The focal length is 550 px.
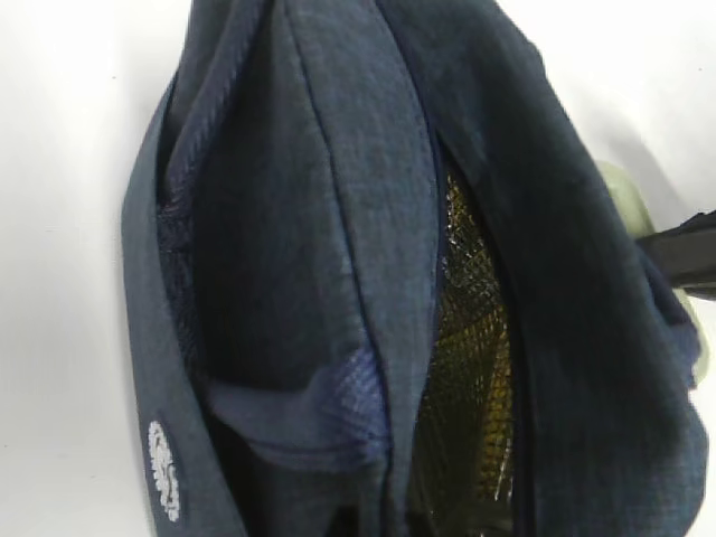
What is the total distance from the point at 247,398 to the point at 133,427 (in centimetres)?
14.2

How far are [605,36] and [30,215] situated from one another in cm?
50.5

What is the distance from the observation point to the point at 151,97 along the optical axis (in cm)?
34.4

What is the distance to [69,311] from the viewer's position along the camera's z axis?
0.910ft

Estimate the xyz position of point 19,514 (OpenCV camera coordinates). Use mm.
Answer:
(-145, 113, 237)

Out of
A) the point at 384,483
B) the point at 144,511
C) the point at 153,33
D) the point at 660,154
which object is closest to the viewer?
the point at 384,483

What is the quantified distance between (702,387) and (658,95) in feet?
0.899

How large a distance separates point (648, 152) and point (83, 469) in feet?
1.542

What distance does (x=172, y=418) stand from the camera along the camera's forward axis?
0.194 meters

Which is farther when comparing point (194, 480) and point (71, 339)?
point (71, 339)

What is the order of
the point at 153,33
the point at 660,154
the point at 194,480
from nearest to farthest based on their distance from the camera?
1. the point at 194,480
2. the point at 153,33
3. the point at 660,154

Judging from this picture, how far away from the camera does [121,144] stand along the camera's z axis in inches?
12.77

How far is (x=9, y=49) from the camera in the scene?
0.327 m

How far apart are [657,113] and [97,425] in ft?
1.653

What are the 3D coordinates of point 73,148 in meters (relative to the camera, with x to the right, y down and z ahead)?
(-0.161, -0.058, 0.314)

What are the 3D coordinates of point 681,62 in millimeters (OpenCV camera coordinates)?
(321, -187, 550)

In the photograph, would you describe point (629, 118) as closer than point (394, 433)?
No

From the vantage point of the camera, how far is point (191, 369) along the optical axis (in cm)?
17.9

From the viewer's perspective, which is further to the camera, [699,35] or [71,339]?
[699,35]

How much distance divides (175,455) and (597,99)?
17.56 inches

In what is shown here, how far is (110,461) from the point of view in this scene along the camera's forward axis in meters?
0.256

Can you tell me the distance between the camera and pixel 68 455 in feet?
0.825

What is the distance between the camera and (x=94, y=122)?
1.065ft
